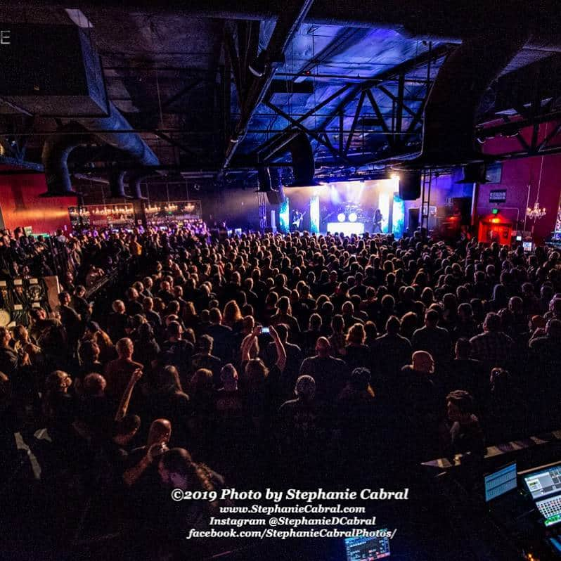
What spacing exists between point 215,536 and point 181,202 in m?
23.6

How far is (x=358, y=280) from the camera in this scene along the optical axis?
6.36m

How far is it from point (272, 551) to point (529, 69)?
24.5 ft

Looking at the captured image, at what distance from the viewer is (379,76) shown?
6086 mm

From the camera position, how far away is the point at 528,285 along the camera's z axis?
5328 mm

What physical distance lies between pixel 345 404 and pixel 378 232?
2098 cm

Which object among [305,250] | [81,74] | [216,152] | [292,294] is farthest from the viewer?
[305,250]

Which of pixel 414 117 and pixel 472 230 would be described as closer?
pixel 414 117

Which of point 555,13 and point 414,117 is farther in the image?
point 414,117

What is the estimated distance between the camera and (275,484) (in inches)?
122

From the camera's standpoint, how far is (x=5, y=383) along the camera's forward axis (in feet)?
10.8

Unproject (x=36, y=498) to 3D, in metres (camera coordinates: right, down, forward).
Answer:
(-2.27, 2.03, 3.18)

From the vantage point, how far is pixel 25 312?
7652mm

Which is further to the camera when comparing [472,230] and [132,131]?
[472,230]

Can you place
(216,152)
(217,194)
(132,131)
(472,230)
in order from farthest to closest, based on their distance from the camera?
(217,194) → (472,230) → (216,152) → (132,131)

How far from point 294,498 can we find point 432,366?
176 cm

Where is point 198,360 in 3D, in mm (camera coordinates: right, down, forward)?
(-899, 883, 3754)

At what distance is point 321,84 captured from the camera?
625 cm

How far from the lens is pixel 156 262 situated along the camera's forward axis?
11.8 m

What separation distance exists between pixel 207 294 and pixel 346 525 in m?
4.38

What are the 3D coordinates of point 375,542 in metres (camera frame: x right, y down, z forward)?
(0.66, 1.82, 2.38)

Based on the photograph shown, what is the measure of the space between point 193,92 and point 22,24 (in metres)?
3.62

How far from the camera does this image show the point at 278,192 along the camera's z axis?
13422mm
